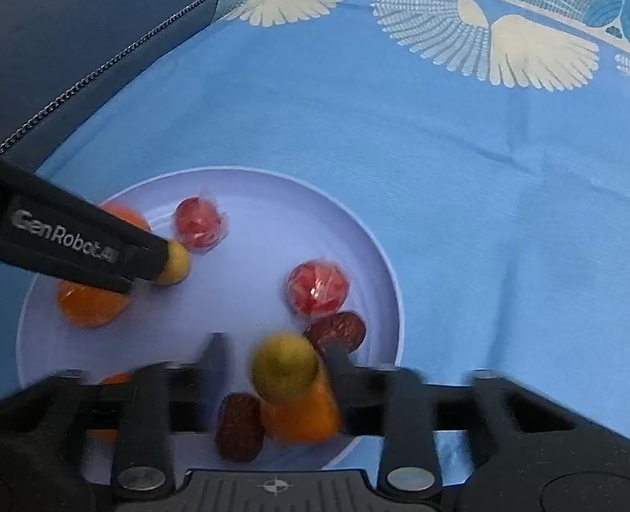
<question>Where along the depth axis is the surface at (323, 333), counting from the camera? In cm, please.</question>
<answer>It's 22.0 cm away.</answer>
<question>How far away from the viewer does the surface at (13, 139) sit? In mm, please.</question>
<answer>279 mm.</answer>
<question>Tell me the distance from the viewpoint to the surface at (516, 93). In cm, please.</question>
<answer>It's 37.5 cm away.</answer>
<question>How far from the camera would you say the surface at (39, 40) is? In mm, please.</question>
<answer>270 mm or so.</answer>
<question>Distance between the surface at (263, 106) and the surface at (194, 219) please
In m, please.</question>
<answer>roughly 0.153 m</answer>
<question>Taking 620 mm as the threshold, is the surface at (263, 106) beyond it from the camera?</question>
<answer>no</answer>
